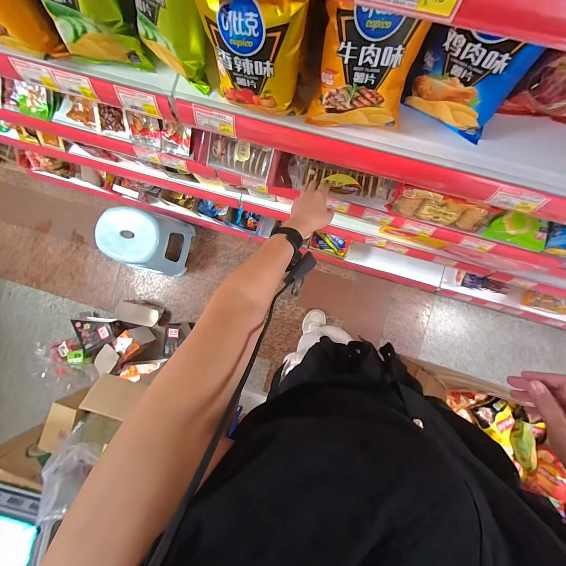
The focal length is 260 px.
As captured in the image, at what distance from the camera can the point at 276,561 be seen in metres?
0.13

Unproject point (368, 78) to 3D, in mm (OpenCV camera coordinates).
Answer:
(103, -248, 319)

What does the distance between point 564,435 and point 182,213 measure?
4.430 ft

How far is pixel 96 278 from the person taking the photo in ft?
4.45

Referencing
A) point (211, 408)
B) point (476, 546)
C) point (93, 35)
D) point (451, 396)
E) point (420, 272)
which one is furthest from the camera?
point (420, 272)

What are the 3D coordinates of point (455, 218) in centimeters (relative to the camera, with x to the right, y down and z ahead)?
(39.3, -14.7, 59.9)

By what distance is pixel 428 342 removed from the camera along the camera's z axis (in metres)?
1.25

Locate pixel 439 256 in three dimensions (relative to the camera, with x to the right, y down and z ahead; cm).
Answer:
(51.5, -8.6, 86.2)

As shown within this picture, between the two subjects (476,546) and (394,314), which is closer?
(476,546)

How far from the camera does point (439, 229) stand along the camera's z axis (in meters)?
0.64

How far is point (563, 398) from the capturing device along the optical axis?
1.051 ft

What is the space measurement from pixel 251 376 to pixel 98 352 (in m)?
0.70

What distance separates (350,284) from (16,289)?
1770mm

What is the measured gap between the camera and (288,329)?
128.9 centimetres

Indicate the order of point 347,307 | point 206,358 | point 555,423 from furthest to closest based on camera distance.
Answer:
point 347,307 → point 555,423 → point 206,358

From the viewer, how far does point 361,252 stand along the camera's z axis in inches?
45.66

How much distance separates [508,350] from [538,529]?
138.6 cm

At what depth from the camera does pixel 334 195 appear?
0.65 metres

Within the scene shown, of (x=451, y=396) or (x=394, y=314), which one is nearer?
(x=451, y=396)

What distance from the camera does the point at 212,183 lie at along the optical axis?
0.91 metres

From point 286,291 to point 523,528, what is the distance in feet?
3.71

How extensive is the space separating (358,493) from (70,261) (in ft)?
5.75

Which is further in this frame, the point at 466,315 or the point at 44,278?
the point at 44,278
